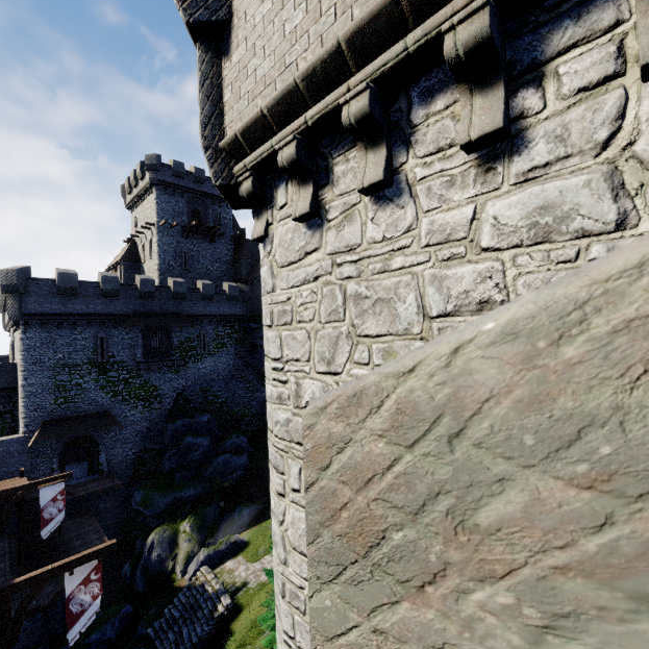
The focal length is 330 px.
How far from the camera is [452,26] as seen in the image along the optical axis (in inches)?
93.2

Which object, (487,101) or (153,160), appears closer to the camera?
(487,101)

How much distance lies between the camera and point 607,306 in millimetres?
461

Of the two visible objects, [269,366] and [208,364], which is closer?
[269,366]

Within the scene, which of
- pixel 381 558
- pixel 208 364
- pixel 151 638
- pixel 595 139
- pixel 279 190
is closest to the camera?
pixel 381 558

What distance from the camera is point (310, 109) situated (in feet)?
11.4

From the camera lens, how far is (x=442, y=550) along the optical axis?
0.64 meters

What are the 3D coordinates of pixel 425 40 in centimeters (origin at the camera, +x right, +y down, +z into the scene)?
(78, -219, 257)

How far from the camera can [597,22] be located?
207cm

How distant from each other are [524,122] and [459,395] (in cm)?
261

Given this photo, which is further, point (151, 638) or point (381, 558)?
point (151, 638)

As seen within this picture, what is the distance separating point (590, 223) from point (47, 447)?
117ft

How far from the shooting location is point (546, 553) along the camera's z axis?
514mm

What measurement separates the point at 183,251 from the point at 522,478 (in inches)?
1741

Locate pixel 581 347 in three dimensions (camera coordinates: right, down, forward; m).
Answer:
(0.37, 0.03, 0.48)

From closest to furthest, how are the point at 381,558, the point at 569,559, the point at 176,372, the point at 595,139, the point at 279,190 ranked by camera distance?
the point at 569,559
the point at 381,558
the point at 595,139
the point at 279,190
the point at 176,372

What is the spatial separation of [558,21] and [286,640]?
6868 mm

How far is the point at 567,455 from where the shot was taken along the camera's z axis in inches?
19.5

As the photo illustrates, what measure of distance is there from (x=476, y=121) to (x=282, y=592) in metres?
5.70

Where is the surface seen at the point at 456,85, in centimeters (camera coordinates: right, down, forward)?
(107, -192, 269)

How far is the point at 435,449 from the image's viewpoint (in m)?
0.64

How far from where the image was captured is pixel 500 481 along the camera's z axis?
0.56 metres

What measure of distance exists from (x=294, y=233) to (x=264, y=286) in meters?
1.02
